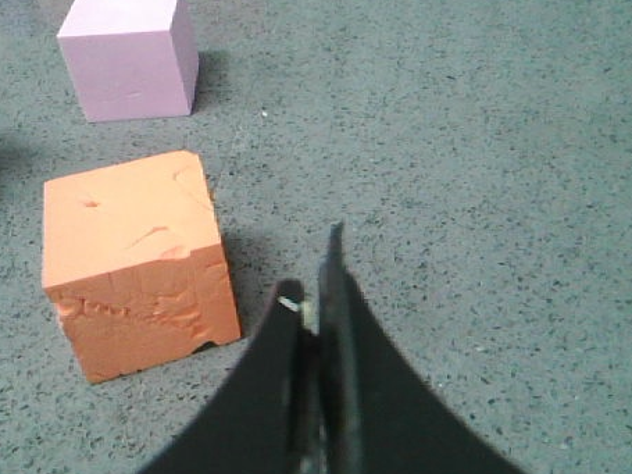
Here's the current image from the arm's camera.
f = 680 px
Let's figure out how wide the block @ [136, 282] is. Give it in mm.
~62 mm

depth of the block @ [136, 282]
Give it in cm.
~24.8 cm

